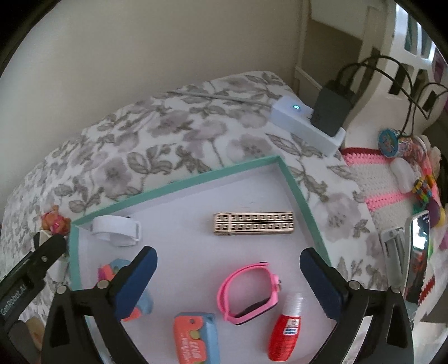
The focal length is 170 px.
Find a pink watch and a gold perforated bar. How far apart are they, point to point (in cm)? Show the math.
Pink watch: pixel (246, 291), depth ≈ 14.9 cm
Gold perforated bar: pixel (253, 223), depth ≈ 16.4 cm
Gap across the image ≈ 6.7 cm
Depth gap = 16.4 - 14.9 = 1.5 cm
Total distance = √(gap across the image² + depth gap²) = √(6.7² + 1.5²) = 6.9 cm
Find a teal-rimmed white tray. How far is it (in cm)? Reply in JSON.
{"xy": [297, 190], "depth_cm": 16.6}
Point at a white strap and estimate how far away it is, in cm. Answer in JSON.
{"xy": [116, 230], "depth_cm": 14.5}
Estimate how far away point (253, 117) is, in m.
0.248
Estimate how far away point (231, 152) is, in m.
0.221
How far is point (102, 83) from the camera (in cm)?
25.6
